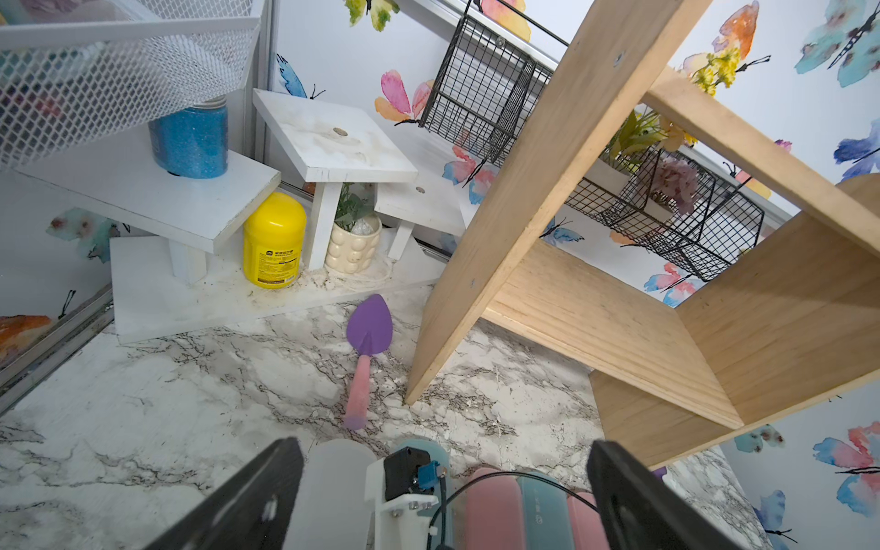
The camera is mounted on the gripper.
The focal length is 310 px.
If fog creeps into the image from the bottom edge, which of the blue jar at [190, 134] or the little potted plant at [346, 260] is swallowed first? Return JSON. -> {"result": "the little potted plant"}
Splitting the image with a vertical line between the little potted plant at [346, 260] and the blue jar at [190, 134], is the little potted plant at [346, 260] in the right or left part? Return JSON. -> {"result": "right"}
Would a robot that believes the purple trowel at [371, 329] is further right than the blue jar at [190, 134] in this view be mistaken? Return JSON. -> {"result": "no"}
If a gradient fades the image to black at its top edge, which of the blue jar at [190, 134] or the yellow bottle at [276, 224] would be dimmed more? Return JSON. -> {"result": "the blue jar"}
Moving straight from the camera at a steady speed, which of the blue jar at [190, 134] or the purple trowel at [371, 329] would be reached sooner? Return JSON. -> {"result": "the blue jar"}
